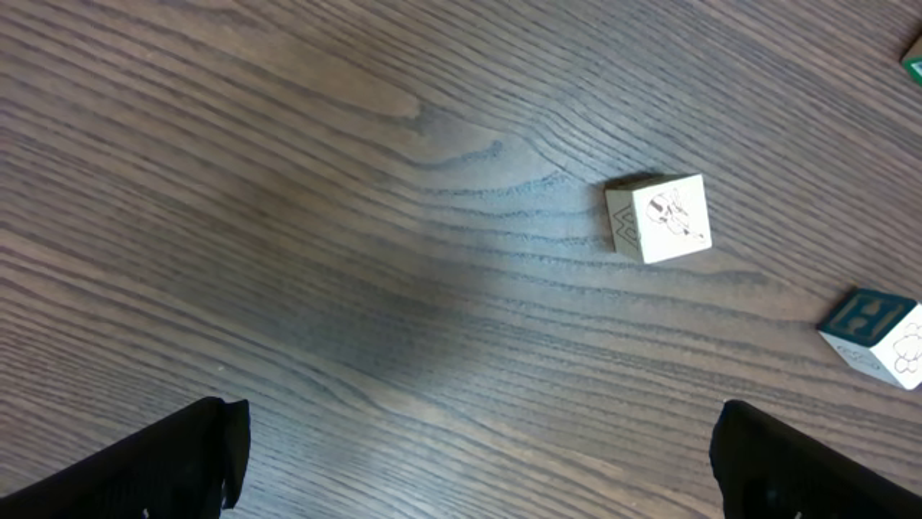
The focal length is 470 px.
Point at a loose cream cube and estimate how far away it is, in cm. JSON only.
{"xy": [659, 218], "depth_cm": 18.8}
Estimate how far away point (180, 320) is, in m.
0.206
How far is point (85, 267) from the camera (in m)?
0.199
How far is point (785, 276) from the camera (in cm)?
23.1
